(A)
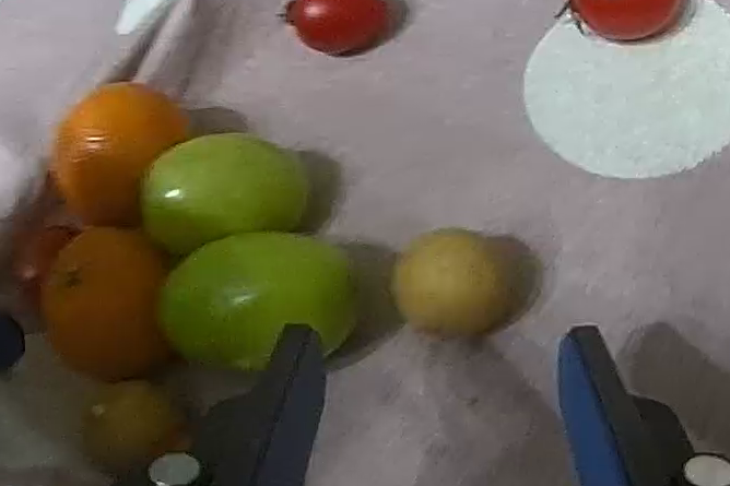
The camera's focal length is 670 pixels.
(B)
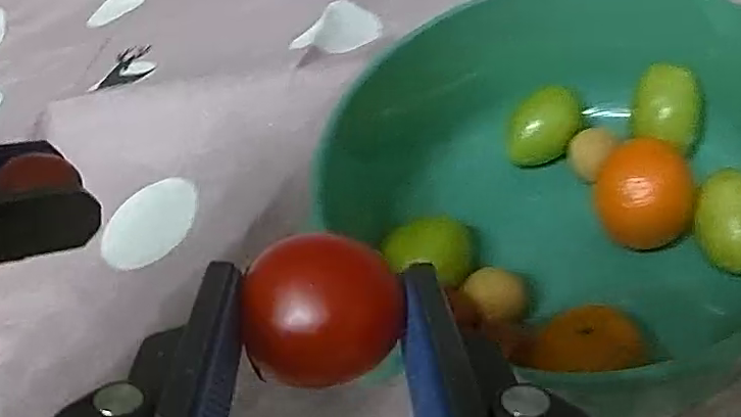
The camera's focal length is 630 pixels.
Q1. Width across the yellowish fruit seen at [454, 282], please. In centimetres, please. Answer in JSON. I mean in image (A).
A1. {"value_cm": 2.7}

